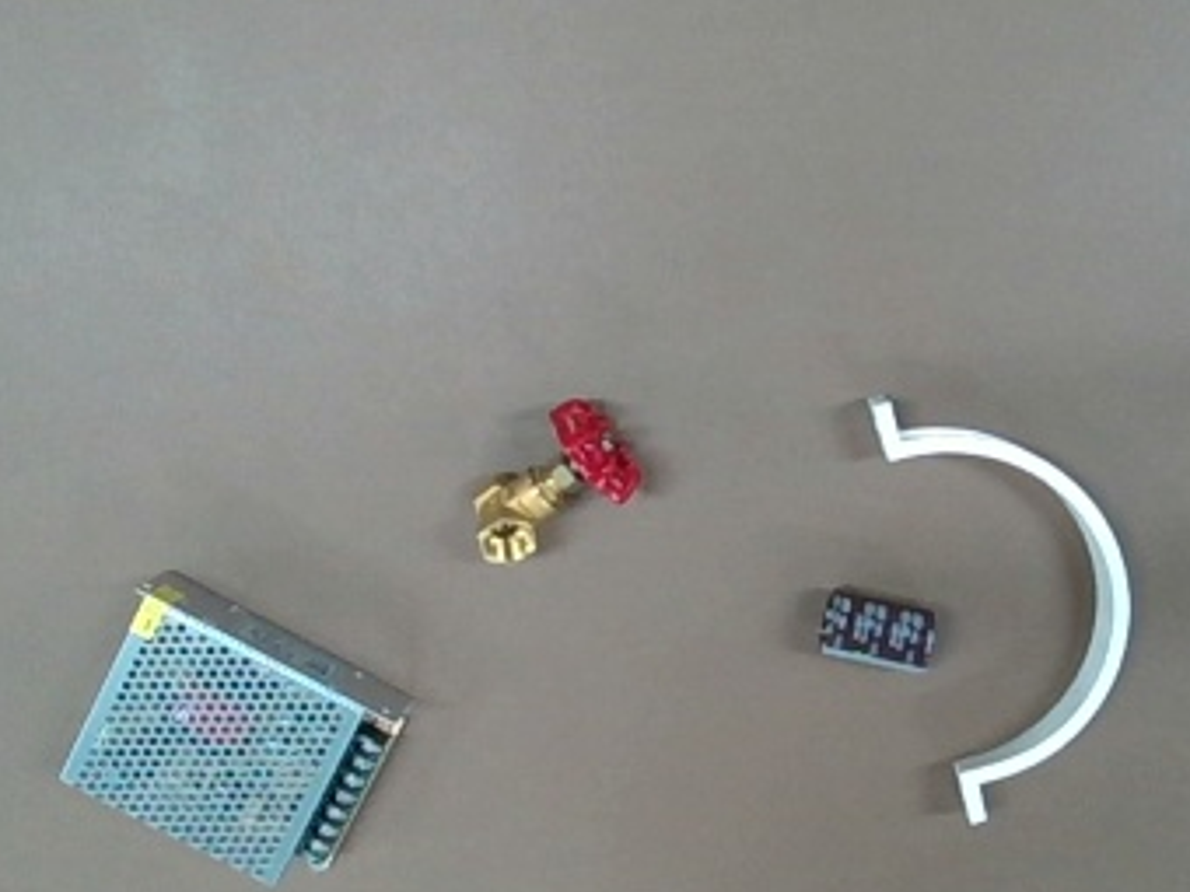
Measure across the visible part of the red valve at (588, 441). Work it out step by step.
Physical size ~ 4.9 cm
Edges: (565, 404), (625, 499)
Apparent size = sqrt((625 - 565)**2 + (499 - 404)**2) = 112 px
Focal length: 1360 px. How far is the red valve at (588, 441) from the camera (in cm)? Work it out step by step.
Distance = focal length * physical size / apparent size = 1360 * 4.9 / 112 = 59.5 cm
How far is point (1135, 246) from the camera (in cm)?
59.6
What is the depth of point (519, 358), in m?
0.611
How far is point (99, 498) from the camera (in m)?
0.626
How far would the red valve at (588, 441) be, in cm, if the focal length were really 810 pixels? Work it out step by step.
Distance = focal length * physical size / apparent size = 810 * 4.9 / 112 = 35.4 cm
